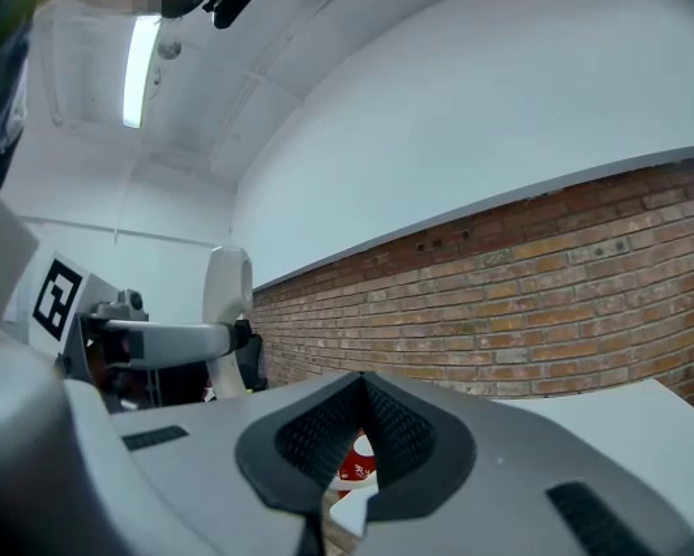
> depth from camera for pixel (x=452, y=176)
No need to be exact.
573 mm.
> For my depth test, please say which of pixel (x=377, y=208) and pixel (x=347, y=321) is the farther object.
It's pixel (x=347, y=321).
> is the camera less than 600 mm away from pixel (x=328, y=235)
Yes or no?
no
